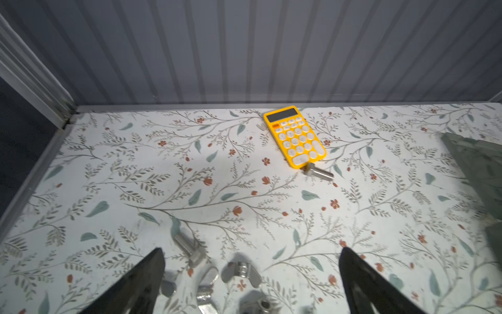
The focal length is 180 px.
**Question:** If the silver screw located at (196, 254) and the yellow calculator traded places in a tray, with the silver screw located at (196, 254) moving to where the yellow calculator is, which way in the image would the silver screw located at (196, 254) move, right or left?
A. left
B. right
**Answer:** B. right

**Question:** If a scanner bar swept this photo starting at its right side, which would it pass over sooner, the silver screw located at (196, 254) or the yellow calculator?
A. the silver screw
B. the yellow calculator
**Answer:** B. the yellow calculator

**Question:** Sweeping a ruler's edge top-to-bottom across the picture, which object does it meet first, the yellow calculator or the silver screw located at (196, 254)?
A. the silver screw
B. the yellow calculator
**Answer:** B. the yellow calculator

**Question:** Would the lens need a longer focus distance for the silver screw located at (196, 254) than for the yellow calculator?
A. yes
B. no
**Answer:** B. no

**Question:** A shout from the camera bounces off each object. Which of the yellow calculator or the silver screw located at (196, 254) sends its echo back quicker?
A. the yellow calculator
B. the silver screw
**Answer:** B. the silver screw

